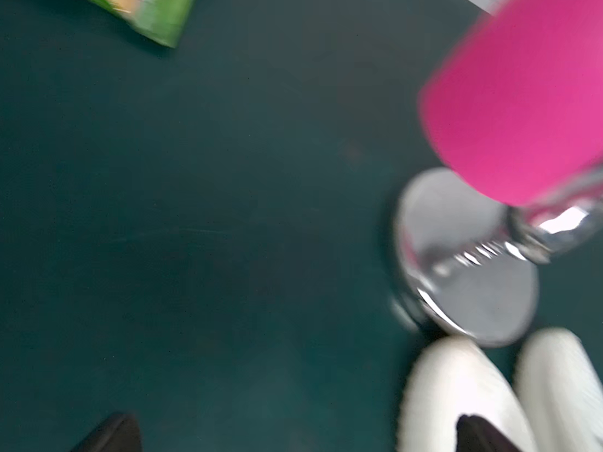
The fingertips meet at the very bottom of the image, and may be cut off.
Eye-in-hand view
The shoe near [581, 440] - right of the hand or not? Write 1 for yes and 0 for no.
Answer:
1
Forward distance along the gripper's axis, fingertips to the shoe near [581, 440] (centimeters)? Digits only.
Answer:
10.6
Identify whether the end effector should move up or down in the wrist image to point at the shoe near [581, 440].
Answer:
down
